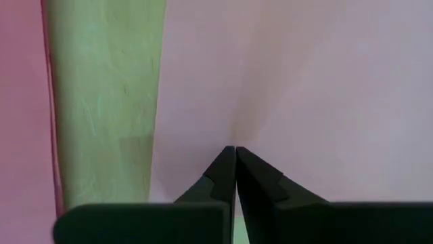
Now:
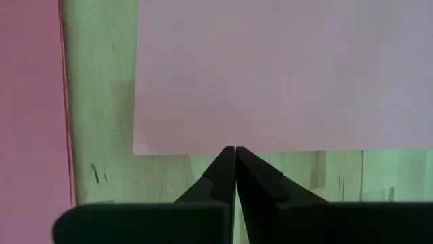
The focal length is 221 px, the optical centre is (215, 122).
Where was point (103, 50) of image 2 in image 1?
[110, 94]
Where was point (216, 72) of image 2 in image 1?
[266, 117]
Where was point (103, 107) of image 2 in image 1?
[110, 173]
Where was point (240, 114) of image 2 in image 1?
[297, 172]
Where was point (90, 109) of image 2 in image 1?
[92, 177]
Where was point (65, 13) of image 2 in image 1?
[57, 45]
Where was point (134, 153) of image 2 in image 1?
hidden
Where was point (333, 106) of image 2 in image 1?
[420, 153]
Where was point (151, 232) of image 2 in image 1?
on the gripper
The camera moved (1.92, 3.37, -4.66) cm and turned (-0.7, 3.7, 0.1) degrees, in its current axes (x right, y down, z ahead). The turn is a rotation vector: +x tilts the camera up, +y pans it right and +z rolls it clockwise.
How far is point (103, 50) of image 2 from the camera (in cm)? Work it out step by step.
Same point in image 1: (110, 94)
Lens distortion: small
Corrected for the turn = (110, 94) rotated by (0.7, -3.7, -0.1) degrees = (92, 90)
Disparity in y = 90 - 50 = 40 px
Pixels from centre = 90 - 122 = -32 px
Depth = (focal length * move down - pixels from centre * move ahead) / disparity = (221 * 3.37 - (-32) * (-4.66)) / 40 = (744.77 - 149.12) / 40 = 595.65 / 40 = 14.9 cm
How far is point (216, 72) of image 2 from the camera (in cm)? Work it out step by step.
Same point in image 1: (266, 117)
Lens distortion: small
Corrected for the turn = (266, 117) rotated by (0.7, -3.7, -0.1) degrees = (251, 114)
Disparity in y = 114 - 72 = 42 px
Pixels from centre = 114 - 122 = -8 px
Depth = (focal length * move down - pixels from centre * move ahead) / disparity = (221 * 3.37 - (-8) * (-4.66)) / 42 = (744.77 - 37.28) / 42 = 707.49 / 42 = 16.8 cm
